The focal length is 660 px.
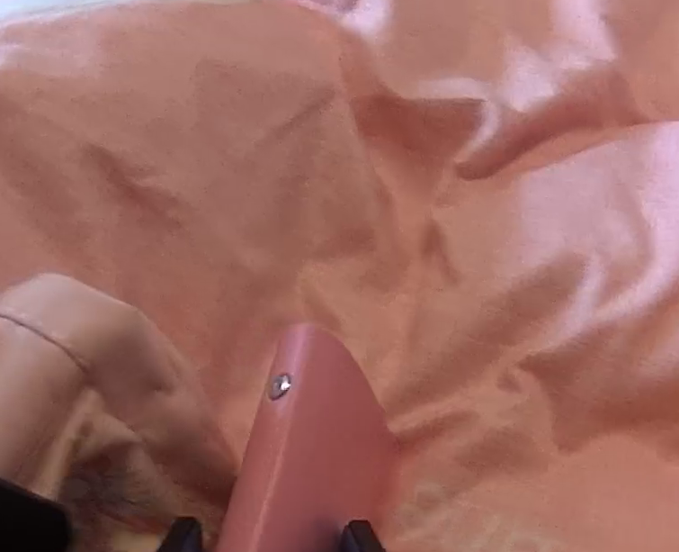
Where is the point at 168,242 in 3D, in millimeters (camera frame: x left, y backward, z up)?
(49, -192, 10)

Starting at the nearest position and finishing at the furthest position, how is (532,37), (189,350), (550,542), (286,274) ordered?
(550,542), (189,350), (286,274), (532,37)

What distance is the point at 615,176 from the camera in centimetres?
22.7

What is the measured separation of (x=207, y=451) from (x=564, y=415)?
10.5 centimetres

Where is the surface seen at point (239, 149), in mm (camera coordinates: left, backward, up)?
(31, -213, 41)

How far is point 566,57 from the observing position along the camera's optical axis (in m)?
0.261

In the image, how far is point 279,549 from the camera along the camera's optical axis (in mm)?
118

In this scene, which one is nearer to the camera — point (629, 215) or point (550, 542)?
point (550, 542)

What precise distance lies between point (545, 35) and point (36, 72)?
207 millimetres

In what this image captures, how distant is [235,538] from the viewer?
0.116 metres

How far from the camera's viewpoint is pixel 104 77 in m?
0.189

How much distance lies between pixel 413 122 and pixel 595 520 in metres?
0.150

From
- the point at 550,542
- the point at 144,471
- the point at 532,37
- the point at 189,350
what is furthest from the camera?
the point at 532,37

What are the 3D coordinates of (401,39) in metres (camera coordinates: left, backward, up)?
(-0.026, -0.256, 0.094)

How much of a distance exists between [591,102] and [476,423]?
14.2 centimetres

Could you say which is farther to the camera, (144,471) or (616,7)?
(616,7)

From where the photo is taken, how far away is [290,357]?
144 millimetres

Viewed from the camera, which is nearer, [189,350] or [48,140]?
[48,140]

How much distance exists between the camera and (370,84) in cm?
24.9

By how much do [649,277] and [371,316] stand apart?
0.092 m

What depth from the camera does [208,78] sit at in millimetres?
209

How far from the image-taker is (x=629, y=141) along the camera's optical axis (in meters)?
0.243

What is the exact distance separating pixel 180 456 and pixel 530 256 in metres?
0.123
